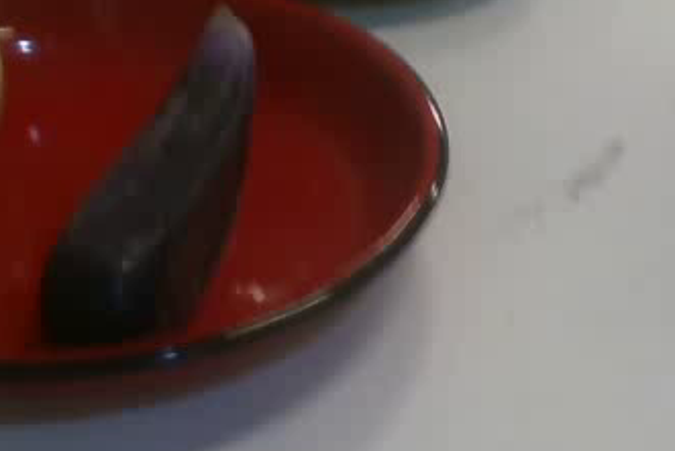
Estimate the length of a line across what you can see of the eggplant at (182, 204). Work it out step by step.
Actual size: about 4.4 cm
Endpoints: (117, 162), (228, 235)
Apparent size = sqrt((228 - 117)^2 + (235 - 162)^2) = 133 px
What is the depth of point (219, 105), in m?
0.415
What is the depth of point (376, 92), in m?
0.448
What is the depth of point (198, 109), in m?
0.411
